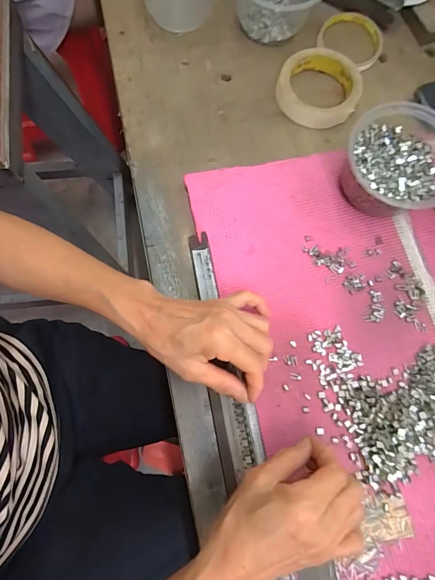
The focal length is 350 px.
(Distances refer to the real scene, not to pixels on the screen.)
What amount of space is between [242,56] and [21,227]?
357 millimetres

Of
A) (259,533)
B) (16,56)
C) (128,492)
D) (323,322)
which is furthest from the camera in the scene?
(16,56)

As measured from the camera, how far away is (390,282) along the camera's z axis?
398 mm

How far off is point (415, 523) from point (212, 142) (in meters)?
0.447

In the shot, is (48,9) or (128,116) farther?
(48,9)

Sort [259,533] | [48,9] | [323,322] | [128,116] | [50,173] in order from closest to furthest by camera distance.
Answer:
[259,533] < [323,322] < [128,116] < [48,9] < [50,173]

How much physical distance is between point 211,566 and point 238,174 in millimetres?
371

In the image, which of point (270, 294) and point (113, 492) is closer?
point (270, 294)

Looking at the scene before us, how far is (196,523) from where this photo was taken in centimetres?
31.9

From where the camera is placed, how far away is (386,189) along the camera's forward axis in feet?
1.233

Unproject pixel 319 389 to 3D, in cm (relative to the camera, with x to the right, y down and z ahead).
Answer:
(9.8, 10.1, 35.8)

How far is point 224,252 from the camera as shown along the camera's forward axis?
386mm

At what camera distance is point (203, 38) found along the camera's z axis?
18.32 inches

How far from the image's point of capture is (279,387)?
0.355 meters

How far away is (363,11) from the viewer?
49.8 cm

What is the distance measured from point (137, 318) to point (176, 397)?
3.98 inches

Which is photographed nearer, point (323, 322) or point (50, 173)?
point (323, 322)

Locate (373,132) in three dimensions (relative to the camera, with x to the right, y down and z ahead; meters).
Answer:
(0.158, -0.163, 0.390)

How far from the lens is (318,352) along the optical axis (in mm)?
367

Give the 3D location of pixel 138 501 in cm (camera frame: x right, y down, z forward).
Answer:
(-11.1, 29.1, 45.6)

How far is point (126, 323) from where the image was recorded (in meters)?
0.303

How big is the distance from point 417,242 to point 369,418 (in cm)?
20.3

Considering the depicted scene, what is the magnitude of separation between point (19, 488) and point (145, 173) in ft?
1.258
